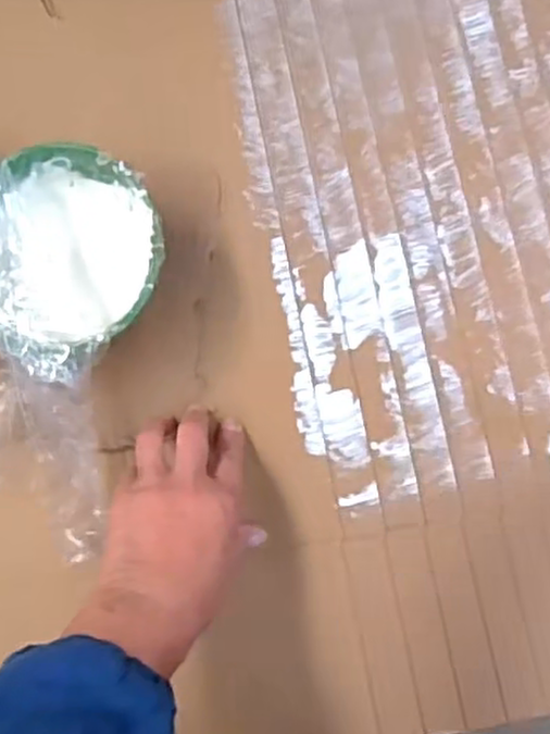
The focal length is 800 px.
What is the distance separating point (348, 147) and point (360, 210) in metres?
0.05

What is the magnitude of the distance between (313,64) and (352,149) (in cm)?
7.0

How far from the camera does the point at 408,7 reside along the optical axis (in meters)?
0.60

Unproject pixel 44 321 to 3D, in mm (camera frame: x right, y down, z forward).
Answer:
(-142, -28, 484)

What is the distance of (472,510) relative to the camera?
544mm

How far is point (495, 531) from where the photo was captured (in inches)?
21.46

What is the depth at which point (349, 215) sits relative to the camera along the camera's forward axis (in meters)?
0.57

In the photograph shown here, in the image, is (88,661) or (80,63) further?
(80,63)

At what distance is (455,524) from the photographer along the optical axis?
1.775 ft

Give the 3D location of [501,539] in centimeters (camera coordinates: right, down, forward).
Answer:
(15.0, 11.6, 54.6)

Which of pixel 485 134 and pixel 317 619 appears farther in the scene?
pixel 485 134

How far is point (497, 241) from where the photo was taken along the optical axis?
57.6 cm

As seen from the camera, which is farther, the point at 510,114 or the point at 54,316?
the point at 510,114

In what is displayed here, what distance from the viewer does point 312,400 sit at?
545 millimetres

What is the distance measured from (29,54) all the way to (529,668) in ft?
1.84

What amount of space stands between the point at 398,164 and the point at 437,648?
1.086 ft

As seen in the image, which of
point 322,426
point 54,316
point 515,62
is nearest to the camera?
point 54,316

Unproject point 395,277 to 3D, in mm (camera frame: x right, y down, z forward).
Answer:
(82, -61, 563)

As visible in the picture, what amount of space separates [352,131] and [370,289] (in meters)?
0.12

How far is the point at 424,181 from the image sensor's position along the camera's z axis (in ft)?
1.89

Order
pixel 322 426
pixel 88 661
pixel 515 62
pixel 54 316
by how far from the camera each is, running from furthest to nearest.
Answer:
1. pixel 515 62
2. pixel 322 426
3. pixel 54 316
4. pixel 88 661

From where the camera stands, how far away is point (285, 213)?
56.4 cm

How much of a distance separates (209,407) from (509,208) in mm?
254
